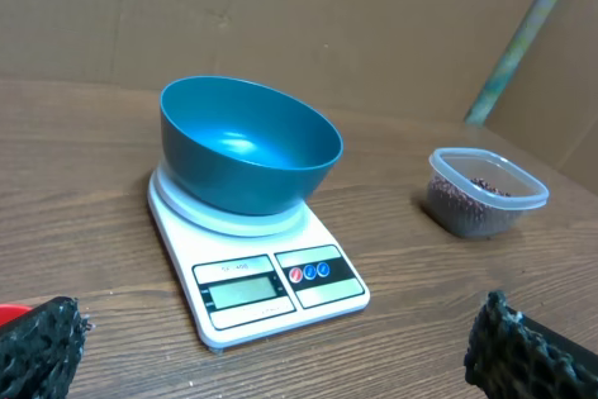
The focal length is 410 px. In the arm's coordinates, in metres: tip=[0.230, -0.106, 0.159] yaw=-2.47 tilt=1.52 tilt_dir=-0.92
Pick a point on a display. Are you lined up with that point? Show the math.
Display: pixel (247, 290)
Spot straight below the gripper: below the picture
Error right in the picture: about 0.022 m
Error up in the picture: about 0.159 m
Picture right, in the arm's axes = (cos(yaw), sin(yaw)) = (cos(-2.47), sin(-2.47)) = (-0.783, -0.622)
Picture up, in the arm's axes = (-sin(yaw), cos(yaw)) = (0.622, -0.783)
Move = error right * picture right + error up * picture up = 0.022 * (-0.783, -0.622) + 0.159 * (0.622, -0.783) = (0.082, -0.138) m
Target = tip + move = (0.230, -0.106) + (0.082, -0.138) = (0.312, -0.244) m
Length of the move = sqrt(0.082^2 + (-0.138)^2) = 0.161 m
Lined up (within 0.02 m)? 0.161 >= 0.02, so no
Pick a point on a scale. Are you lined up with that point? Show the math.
Scale: pixel (270, 278)
Spot straight below the gripper: below the picture
Error right in the picture: about 0.038 m
Error up in the picture: about 0.177 m
Picture right, in the arm's axes = (cos(yaw), sin(yaw)) = (cos(-2.47), sin(-2.47)) = (-0.783, -0.622)
Picture up, in the arm's axes = (-sin(yaw), cos(yaw)) = (0.622, -0.783)
Move = error right * picture right + error up * picture up = 0.038 * (-0.783, -0.622) + 0.177 * (0.622, -0.783) = (0.080, -0.162) m
Target = tip + move = (0.230, -0.106) + (0.080, -0.162) = (0.310, -0.268) m
Length of the move = sqrt(0.080^2 + (-0.162)^2) = 0.181 m
Lined up (within 0.02 m)? 0.181 >= 0.02, so no
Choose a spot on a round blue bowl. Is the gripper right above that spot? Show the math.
Round blue bowl: pixel (250, 143)
Spot straight below the gripper: below the picture
Error right in the picture: about 0.000 m
Error up in the picture: about 0.340 m
Picture right, in the arm's axes = (cos(yaw), sin(yaw)) = (cos(-2.47), sin(-2.47)) = (-0.783, -0.622)
Picture up, in the arm's axes = (-sin(yaw), cos(yaw)) = (0.622, -0.783)
Move = error right * picture right + error up * picture up = 0.000 * (-0.783, -0.622) + 0.340 * (0.622, -0.783) = (0.211, -0.266) m
Target = tip + move = (0.230, -0.106) + (0.211, -0.266) = (0.441, -0.372) m
Length of the move = sqrt(0.211^2 + (-0.266)^2) = 0.340 m
Lined up (within 0.02 m)? 0.340 >= 0.02, so no
